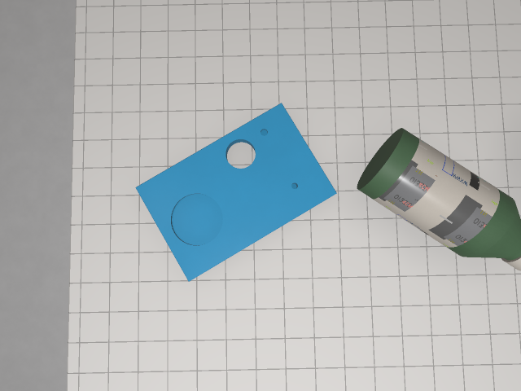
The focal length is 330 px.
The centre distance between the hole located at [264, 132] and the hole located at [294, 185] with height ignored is 6 cm.
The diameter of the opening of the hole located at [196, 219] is 5 cm.
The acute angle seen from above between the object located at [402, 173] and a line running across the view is 34°.
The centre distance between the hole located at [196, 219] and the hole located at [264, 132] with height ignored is 10 cm.
